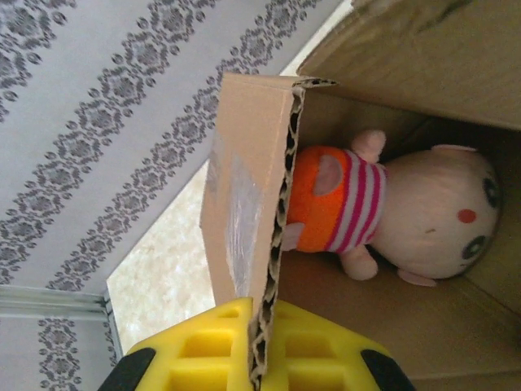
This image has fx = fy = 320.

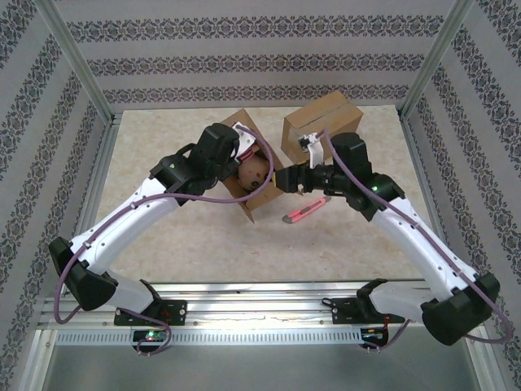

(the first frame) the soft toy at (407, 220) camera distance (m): 0.219
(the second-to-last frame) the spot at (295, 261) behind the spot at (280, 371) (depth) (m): 0.165
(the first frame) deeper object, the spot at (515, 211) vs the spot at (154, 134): spot at (154, 134)
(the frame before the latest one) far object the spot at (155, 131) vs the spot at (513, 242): spot at (155, 131)
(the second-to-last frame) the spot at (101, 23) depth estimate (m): 0.408
